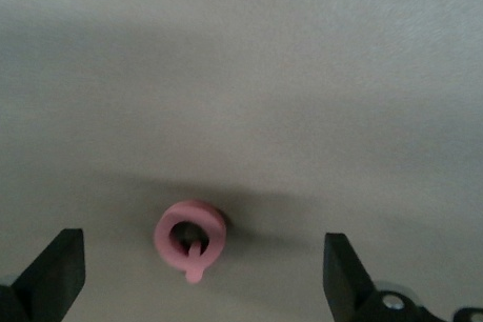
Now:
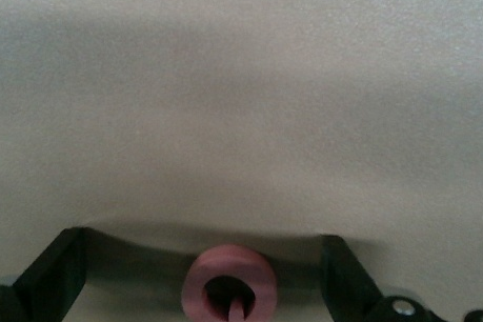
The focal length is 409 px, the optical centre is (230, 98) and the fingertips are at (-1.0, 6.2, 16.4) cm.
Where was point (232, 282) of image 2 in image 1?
[193, 227]
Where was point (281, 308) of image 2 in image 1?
[228, 247]
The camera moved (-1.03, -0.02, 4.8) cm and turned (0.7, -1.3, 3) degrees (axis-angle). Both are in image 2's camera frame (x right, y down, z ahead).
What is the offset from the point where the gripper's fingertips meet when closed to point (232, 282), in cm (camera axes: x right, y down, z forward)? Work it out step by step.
Match in image 1: (193, 227)
Lens distortion: small
Corrected for the turn = (193, 227) rotated by (-0.7, 1.3, -3) degrees = (209, 234)
Disparity in y = 234 - 282 = -48 px
Pixels from centre = 234 - 98 = 136 px
Depth = (focal length · move down - pixels from centre · move ahead) / disparity = (409 · (-0.02) - 136 · 4.8) / (-48) = (-8.18 - 652.8) / (-48) = -660.98 / (-48) = 13.8 cm
Right of the camera = (x - centre x) · depth / focal length = (232 - 230) · 13.8 / 409 = 0.1 cm
Down from the camera = (y - centre y) · depth / focal length = (282 - 98) · 13.8 / 409 = 6.2 cm
From the fingertips = (right, down, depth) - fingertips = (0.1, 6.2, 13.8) - (-1.0, 6.2, 16.4) = (1.1, 0.0, -2.6) cm
Between the fingers? maybe
